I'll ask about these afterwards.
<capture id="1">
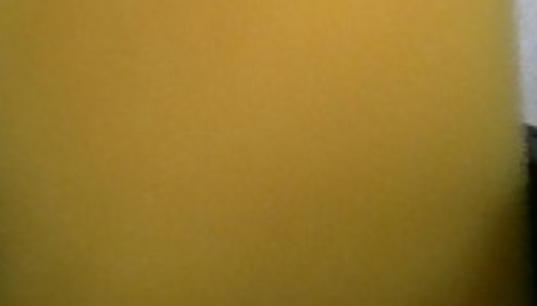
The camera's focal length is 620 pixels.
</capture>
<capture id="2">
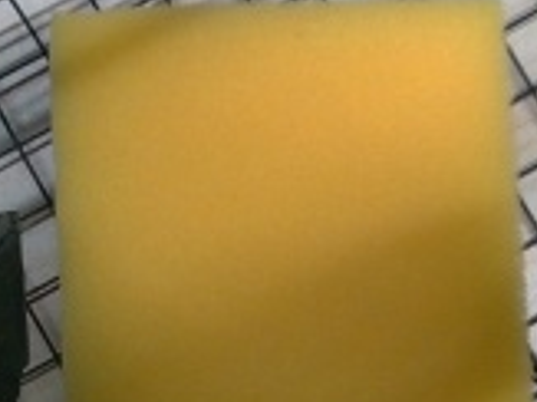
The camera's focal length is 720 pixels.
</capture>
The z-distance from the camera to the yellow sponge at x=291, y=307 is 10.2 centimetres.
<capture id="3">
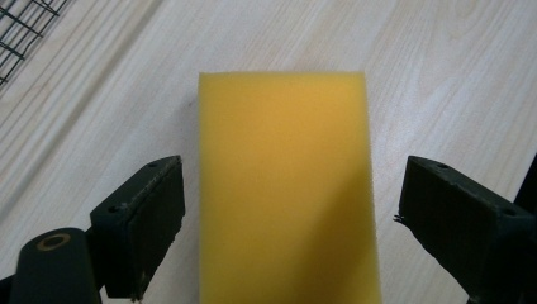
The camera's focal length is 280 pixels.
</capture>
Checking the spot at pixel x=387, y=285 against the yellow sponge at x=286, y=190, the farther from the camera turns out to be the spot at pixel x=387, y=285.
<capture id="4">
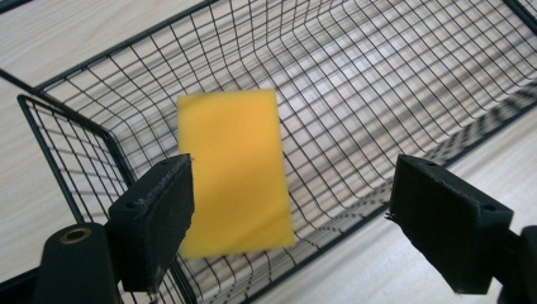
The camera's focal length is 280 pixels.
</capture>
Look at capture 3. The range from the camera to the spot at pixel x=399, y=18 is 15.3 centimetres.
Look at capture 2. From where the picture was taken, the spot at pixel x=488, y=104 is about 10.7 centimetres away.
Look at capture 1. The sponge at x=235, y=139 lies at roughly 7.1 centimetres from the camera.
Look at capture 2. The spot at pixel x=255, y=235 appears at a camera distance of 10.3 centimetres.
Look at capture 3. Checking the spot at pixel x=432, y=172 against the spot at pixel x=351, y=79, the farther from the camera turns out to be the spot at pixel x=351, y=79.
